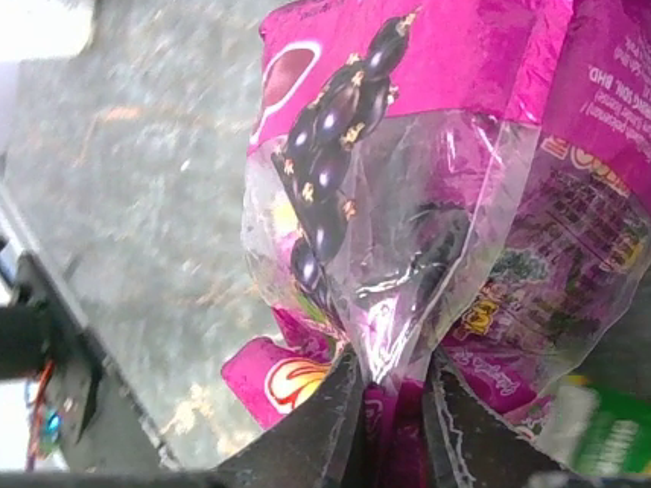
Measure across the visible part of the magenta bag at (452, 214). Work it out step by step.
Physical size ≈ 9.8 cm
Endpoints: (253, 138), (635, 284)
Size in the image = √((635 − 253)² + (284 − 138)²) = 409 px
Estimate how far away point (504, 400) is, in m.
0.137
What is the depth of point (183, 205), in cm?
38.5
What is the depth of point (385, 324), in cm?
11.6
